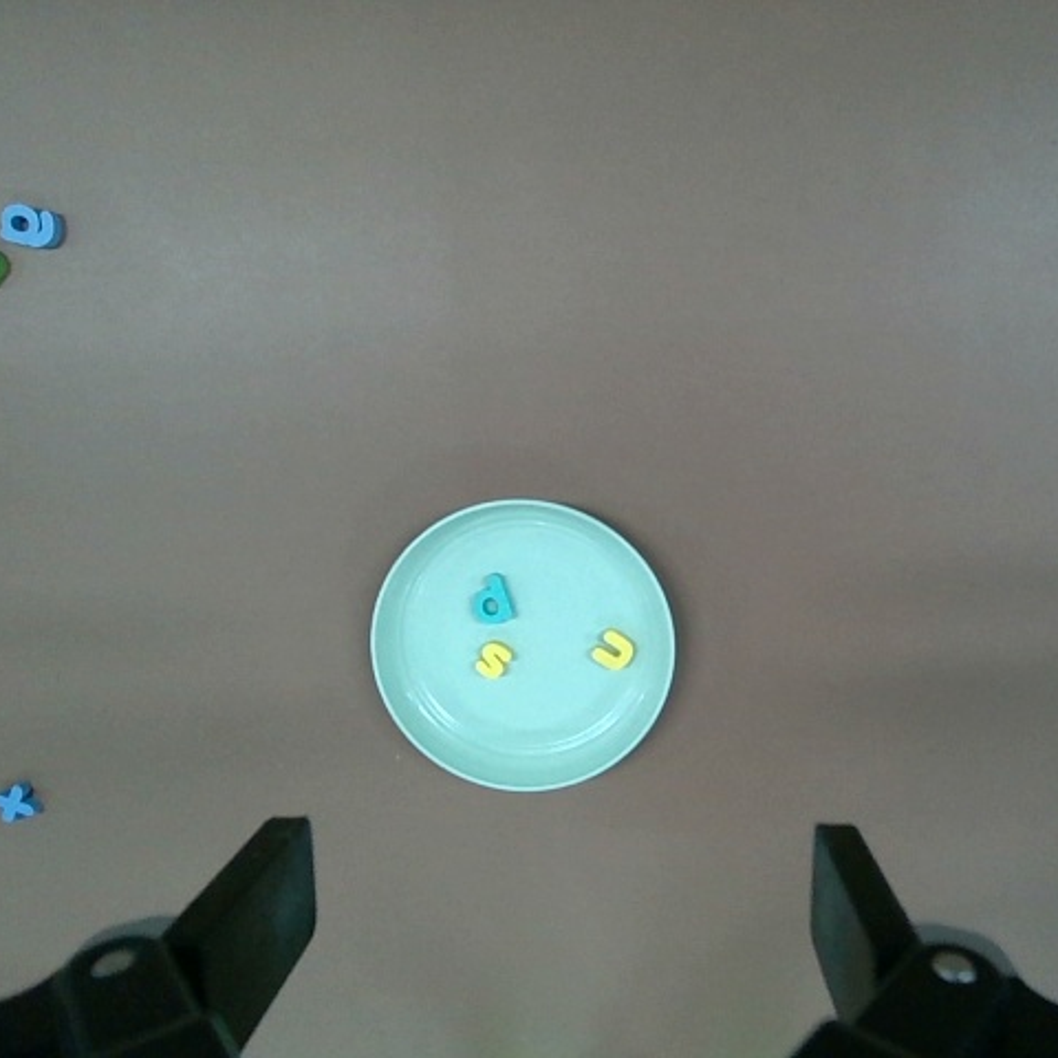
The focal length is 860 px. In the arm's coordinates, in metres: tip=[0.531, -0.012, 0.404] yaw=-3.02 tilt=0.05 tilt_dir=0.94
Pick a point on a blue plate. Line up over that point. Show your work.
Blue plate: at (536, 715)
Where the gripper would land: (623, 536)
Error right in the image ≈ -0.062 m
Error up in the image ≈ -0.127 m
Image right, in the arm's axes = (cos(yaw), sin(yaw)) = (cos(-3.02), sin(-3.02)) = (-0.993, -0.121)
Image up, in the arm's axes = (-sin(yaw), cos(yaw)) = (0.121, -0.993)
Move = error right × image right + error up × image up = -0.062 × (-0.993, -0.121) + (-0.127) × (0.121, -0.993) = (0.046, 0.134) m
New position = tip + move = (0.531, -0.012) + (0.046, 0.134) = (0.577, 0.122) m
Length of the move = √(0.046² + 0.134²) = 0.142 m
Lined up to begin with (within 0.02 m)? 0.142 ≥ 0.02, so no
